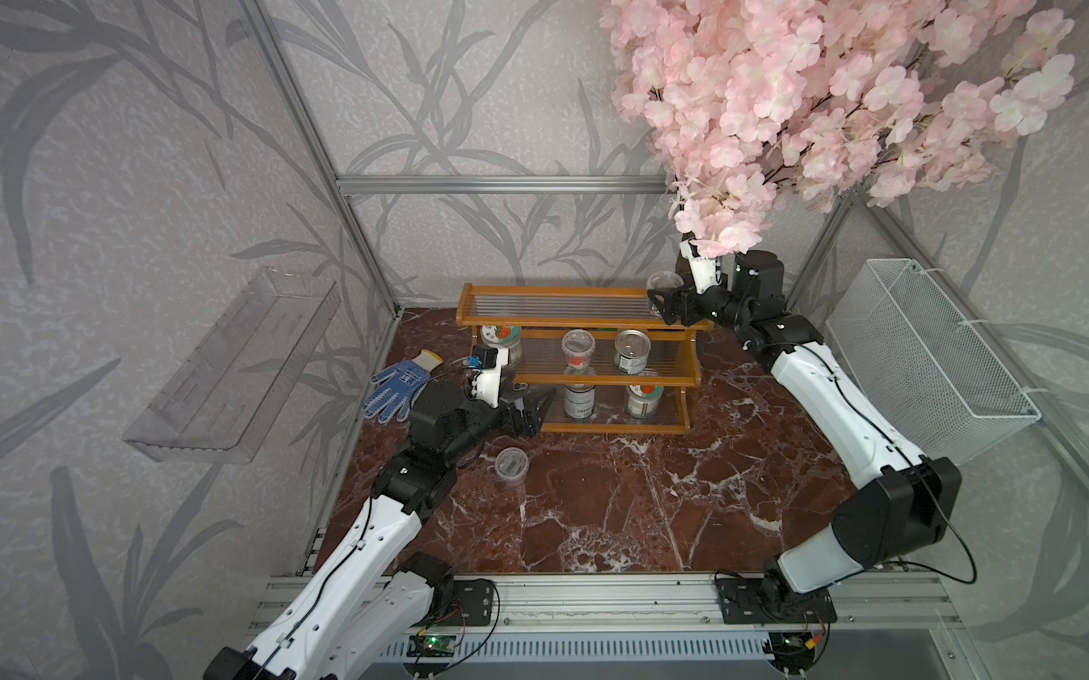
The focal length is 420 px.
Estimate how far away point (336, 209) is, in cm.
98.3
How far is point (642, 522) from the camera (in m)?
0.844
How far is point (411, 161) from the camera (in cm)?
93.9
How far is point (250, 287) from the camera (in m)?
0.729
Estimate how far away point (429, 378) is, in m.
1.062
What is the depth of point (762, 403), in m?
1.026
